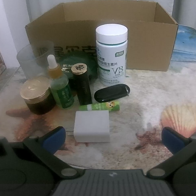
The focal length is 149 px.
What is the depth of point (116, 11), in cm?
43.0
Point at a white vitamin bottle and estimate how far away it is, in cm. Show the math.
Position in the image: (111, 54)
Opposite edges: (96, 55), (126, 55)
Size in the image = 126 - 96 = 30 px
Physical size: about 5.1 cm
Depth = focal length * physical size / size in the image = 149 * 5.1 / 30 = 25.3 cm
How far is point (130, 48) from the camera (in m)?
0.288
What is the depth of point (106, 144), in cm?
20.8
